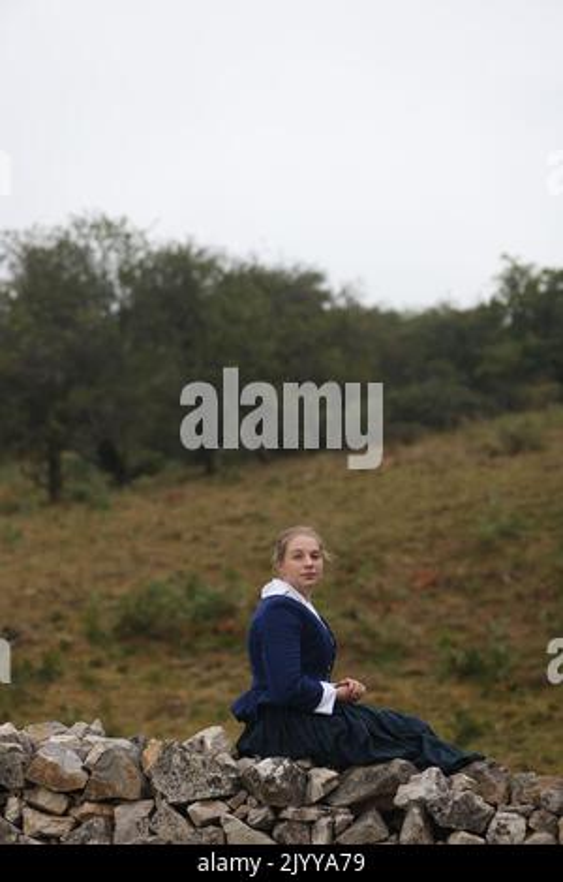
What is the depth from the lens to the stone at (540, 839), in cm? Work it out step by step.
Opposite edges: (523, 842), (557, 842)
Physical span parallel to the image plane ≈ 14.0 cm
Span in pixels = 557 − 523 = 34 px
Focal length ≈ 2490 px
Depth = focal length × physical span ÷ span in pixels = 2490 × 14.0 ÷ 34 = 1025.3 cm
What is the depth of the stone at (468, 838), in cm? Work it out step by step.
Opposite edges: (446, 839), (484, 839)
Physical span parallel to the image plane ≈ 15.9 cm
Span in pixels = 484 − 446 = 38 px
Depth = focal length × physical span ÷ span in pixels = 2490 × 15.9 ÷ 38 = 1041.9 cm
